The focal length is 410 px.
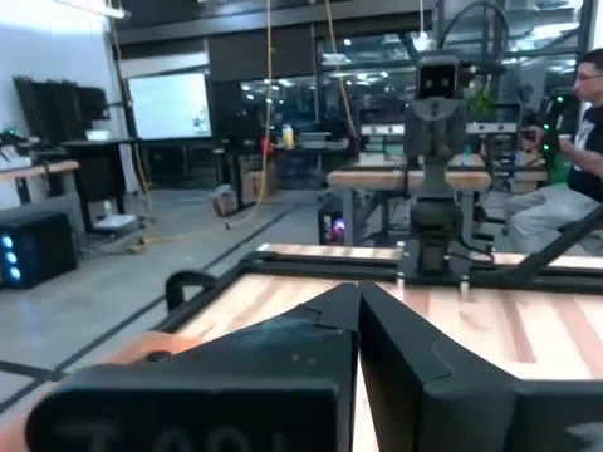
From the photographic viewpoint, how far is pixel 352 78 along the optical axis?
4708 millimetres

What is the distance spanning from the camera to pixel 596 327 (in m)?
0.543

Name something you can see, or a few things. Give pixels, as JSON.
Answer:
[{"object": "seated person", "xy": [596, 119]}]

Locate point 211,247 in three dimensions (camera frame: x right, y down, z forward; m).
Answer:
(-0.846, 0.209, 3.894)

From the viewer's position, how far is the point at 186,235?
4.341 meters

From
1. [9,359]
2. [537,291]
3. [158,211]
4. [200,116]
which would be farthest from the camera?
[158,211]

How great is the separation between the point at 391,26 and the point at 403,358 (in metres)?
5.125

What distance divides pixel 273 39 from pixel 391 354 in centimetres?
523.4

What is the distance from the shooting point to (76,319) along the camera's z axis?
104.89 inches

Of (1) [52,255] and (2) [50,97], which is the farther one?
(2) [50,97]

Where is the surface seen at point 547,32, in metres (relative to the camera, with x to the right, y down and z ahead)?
(2.600, -2.054, 4.189)

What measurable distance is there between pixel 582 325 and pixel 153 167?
566.2 cm

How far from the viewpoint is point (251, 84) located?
16.122 feet

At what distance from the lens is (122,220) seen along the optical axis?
4.450 meters

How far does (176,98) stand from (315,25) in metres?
1.807

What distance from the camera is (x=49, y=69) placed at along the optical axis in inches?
182.80

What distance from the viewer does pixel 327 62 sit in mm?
4728

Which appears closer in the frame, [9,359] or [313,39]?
[9,359]
